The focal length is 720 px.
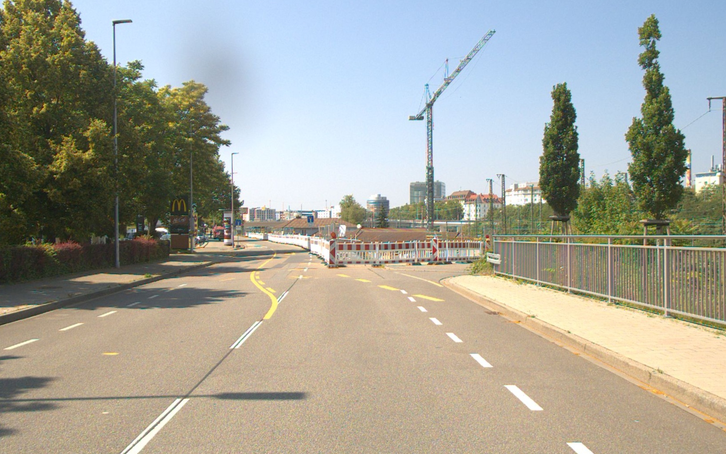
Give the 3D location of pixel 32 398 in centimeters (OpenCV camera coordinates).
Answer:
(-320, 158, 684)

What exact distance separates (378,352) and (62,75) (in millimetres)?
24536

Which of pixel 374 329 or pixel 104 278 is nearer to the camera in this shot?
pixel 374 329

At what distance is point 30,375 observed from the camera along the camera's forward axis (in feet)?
26.2

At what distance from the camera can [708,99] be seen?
48.5 m

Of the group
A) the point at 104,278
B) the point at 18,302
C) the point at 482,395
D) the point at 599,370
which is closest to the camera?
the point at 482,395

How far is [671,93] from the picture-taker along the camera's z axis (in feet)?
55.2

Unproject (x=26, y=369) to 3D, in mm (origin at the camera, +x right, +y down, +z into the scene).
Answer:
(-4007, 1622, 8441)

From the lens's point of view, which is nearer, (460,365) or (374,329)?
(460,365)

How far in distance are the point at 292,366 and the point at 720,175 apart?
1835 inches

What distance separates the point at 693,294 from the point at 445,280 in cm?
1135

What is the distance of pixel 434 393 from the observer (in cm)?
699

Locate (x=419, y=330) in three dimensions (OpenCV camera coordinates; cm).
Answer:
(92, 160, 1168)

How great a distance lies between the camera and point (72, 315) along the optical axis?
14343mm

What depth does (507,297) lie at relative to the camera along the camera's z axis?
624 inches

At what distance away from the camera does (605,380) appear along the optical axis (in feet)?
25.0

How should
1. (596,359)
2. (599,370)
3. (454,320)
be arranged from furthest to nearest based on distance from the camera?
1. (454,320)
2. (596,359)
3. (599,370)

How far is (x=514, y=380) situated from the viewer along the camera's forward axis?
7.62 meters

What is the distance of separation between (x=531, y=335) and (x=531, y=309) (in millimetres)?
2530

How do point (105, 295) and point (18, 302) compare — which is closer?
point (18, 302)

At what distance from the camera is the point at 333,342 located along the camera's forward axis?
394 inches

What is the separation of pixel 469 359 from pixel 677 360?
7.73ft

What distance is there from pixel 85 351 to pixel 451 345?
5019 mm
